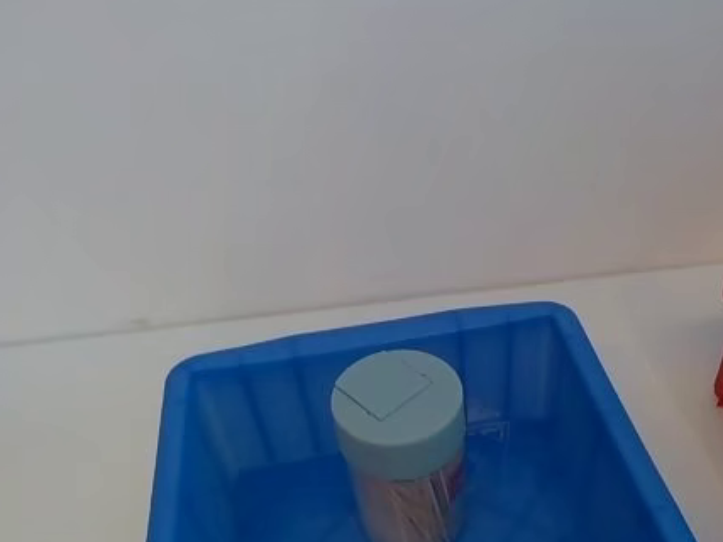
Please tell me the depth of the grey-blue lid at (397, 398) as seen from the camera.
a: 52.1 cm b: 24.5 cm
b
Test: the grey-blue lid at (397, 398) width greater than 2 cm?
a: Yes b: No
a
